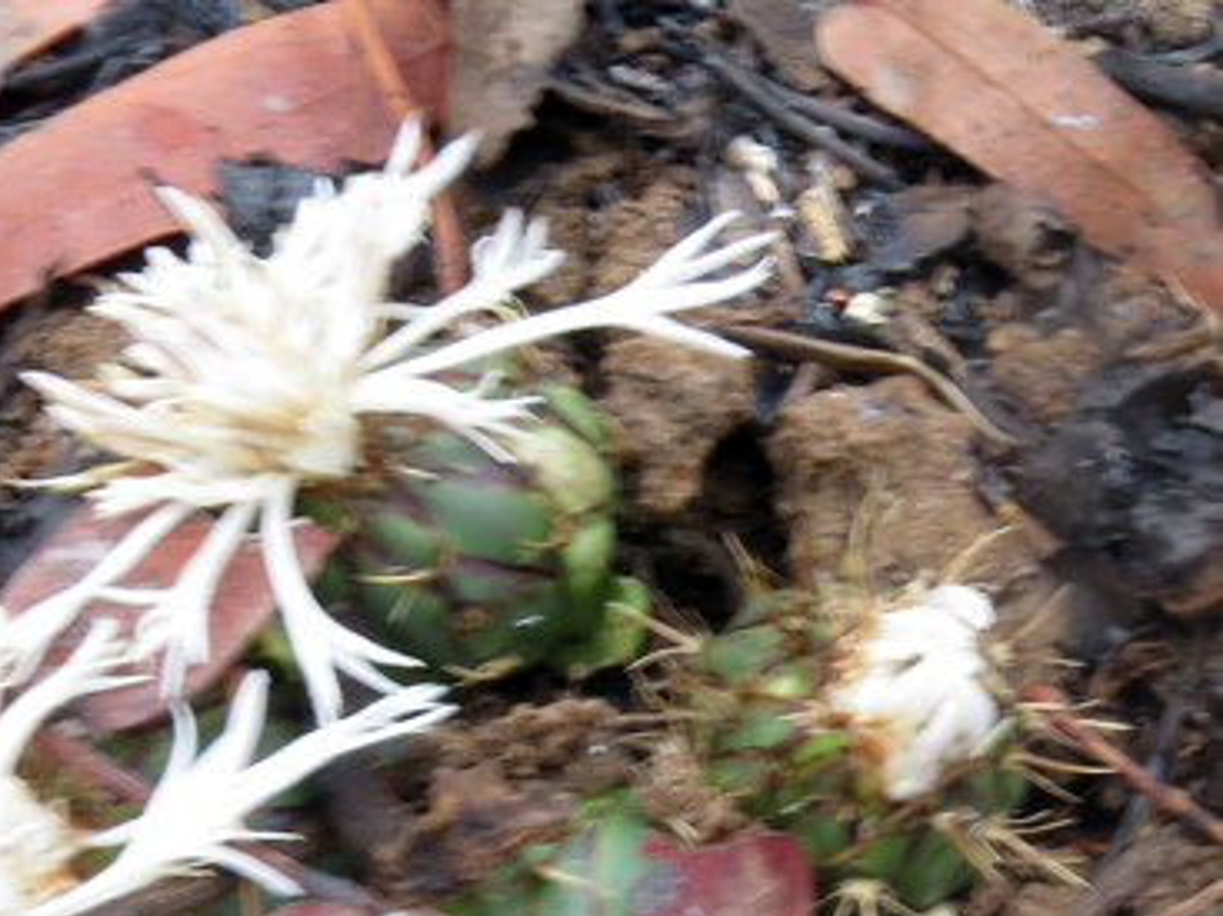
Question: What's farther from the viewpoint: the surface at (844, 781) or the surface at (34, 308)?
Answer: Looks like the surface at (34, 308).

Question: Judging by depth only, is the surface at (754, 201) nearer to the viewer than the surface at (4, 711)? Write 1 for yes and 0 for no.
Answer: 0

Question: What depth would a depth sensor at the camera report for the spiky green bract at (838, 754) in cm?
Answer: 16.2 cm.

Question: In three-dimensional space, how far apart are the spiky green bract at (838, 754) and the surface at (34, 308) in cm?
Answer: About 7.3 cm, straight-line.

